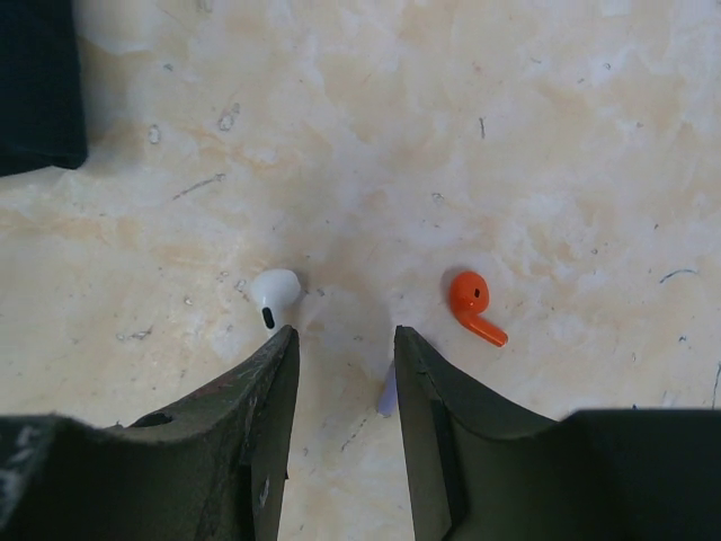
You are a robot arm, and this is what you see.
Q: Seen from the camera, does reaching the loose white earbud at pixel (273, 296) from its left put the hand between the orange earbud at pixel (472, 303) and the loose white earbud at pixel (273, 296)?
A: no
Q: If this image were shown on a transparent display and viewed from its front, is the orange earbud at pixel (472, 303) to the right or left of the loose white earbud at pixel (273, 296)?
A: right
